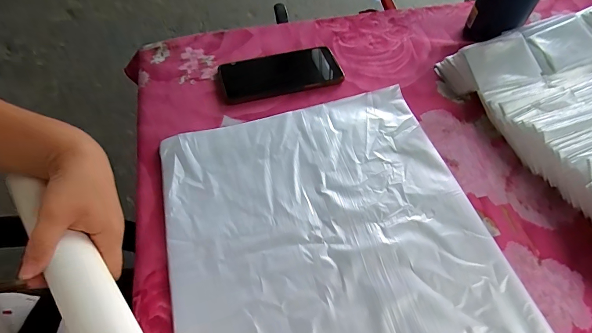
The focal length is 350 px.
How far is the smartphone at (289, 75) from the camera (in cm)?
48.5
